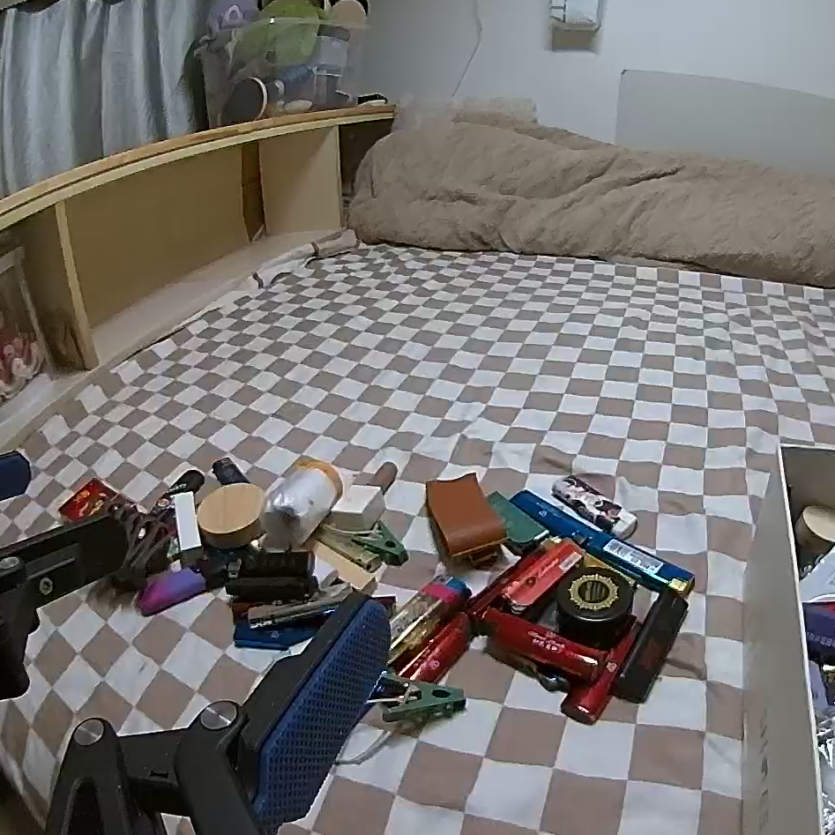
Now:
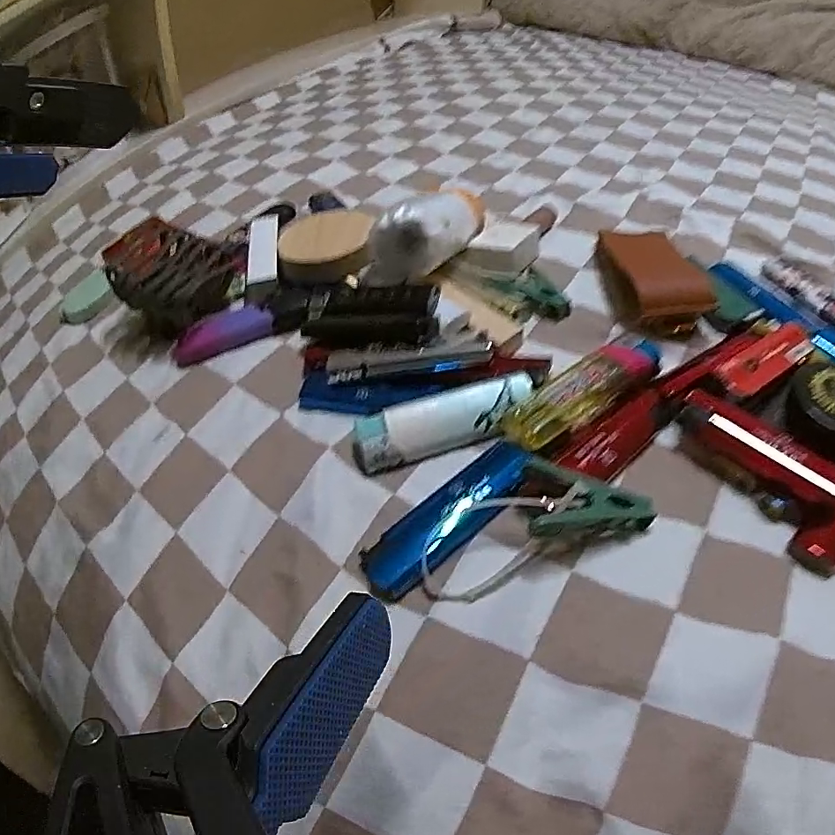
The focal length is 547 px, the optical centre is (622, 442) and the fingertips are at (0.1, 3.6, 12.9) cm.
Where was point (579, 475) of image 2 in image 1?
[413, 680]
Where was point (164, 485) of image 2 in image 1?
[153, 702]
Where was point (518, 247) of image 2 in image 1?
[366, 510]
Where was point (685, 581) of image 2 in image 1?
[490, 738]
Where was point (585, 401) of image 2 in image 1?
[417, 627]
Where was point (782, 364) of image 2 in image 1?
[555, 575]
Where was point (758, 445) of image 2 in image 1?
[535, 642]
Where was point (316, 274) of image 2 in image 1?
[228, 541]
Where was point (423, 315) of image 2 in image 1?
[305, 578]
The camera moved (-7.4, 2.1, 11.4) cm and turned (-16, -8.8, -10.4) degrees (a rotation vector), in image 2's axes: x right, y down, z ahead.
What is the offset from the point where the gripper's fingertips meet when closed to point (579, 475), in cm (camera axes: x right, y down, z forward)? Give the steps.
In image 1: (413, 680)
Lens distortion: too large to triangulate
Depth: about 20.1 cm
Right of the camera = (x - centre x) * depth / focal length = (579 - 622) * 20.1 / 547 = -1.6 cm
Down from the camera = (y - centre y) * depth / focal length = (475 - 442) * 20.1 / 547 = 1.2 cm
From the fingertips = (right, down, depth) - fingertips = (-1.6, 1.2, 20.1) - (0.1, 3.6, 12.9) = (-1.7, -2.4, 7.2) cm
Between the fingers? no
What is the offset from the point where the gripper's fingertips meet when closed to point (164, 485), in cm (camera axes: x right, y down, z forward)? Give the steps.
In image 1: (153, 702)
Lens distortion: too large to triangulate
Depth: about 17.9 cm
Right of the camera: about -20.5 cm
Down from the camera: about 1.9 cm
From the fingertips = (right, down, depth) - fingertips = (-20.5, 1.9, 17.9) - (0.1, 3.6, 12.9) = (-20.6, -1.7, 5.0) cm
Between the fingers? no
